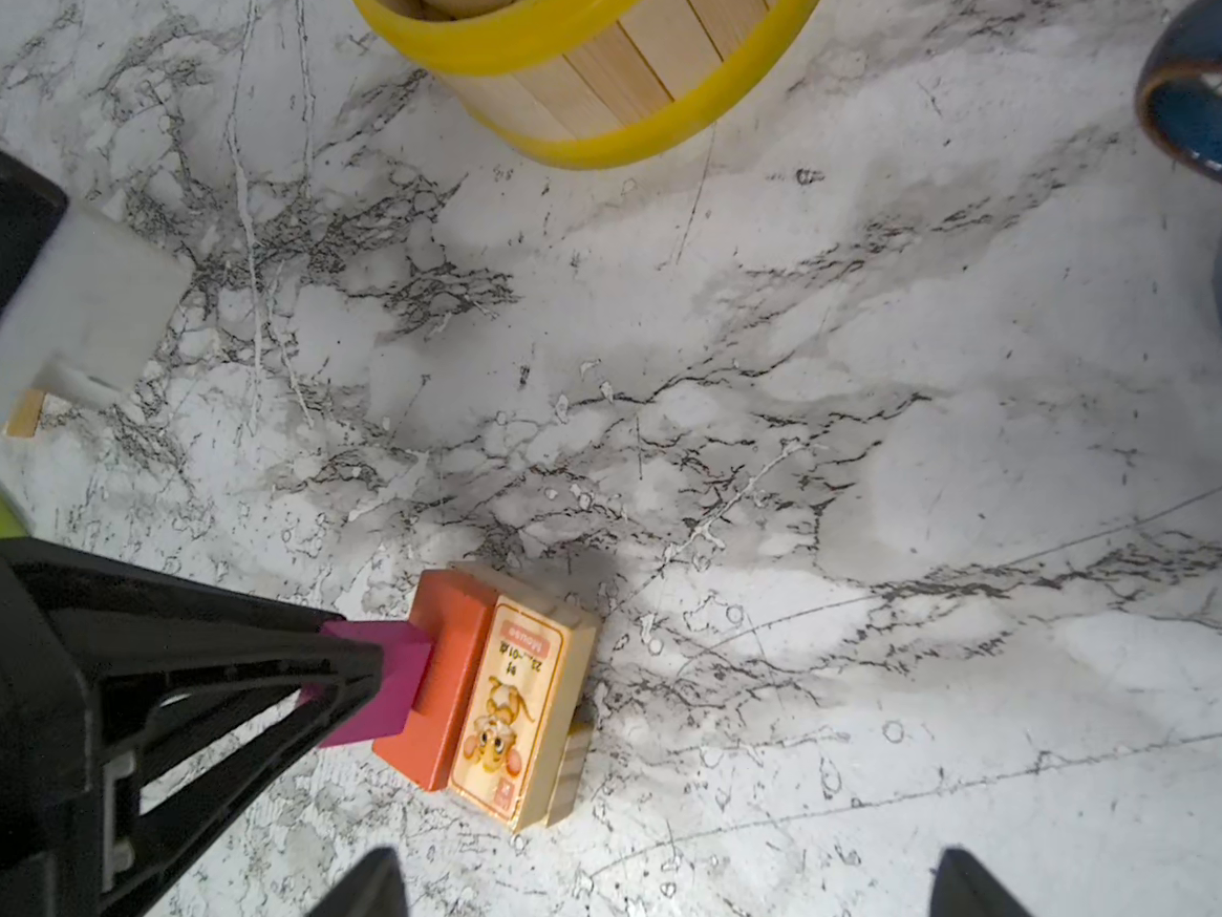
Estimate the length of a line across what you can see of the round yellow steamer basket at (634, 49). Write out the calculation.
True span ≈ 13.1 cm
Edge pixels: (371, 27), (801, 27)
Span in the image = 801 − 371 = 430 px
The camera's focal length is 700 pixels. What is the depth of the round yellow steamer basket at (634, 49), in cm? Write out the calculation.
Distance = focal length × true span / span in the image = 700 × 13.1 / 430 = 21.3 cm
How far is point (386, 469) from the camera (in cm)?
28.4
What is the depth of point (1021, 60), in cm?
19.2
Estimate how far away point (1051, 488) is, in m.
0.18
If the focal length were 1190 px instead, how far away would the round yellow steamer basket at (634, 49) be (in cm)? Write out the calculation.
Distance = focal length × true span / span in the image = 1190 × 13.1 / 430 = 36.3 cm
